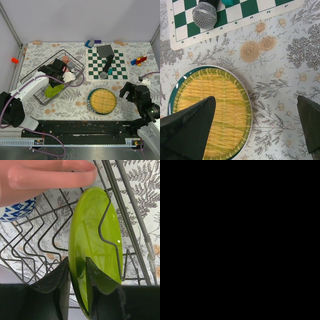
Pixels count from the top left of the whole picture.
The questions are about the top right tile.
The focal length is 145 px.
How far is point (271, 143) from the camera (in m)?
0.277
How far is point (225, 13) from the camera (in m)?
0.327
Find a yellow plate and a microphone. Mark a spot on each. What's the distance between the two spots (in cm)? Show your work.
Yellow plate: at (207, 90), depth ~ 29.6 cm
Microphone: at (204, 15), depth ~ 29.1 cm
Gap in the image plane ~ 15.2 cm
Depth gap = 29.6 - 29.1 = 0.5 cm
Total distance = sqrt(gap in the image plane**2 + depth gap**2) = sqrt(15.2**2 + 0.5**2) = 15.2 cm
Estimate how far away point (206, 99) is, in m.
0.130
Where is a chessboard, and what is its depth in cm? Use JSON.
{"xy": [247, 10], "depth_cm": 31.1}
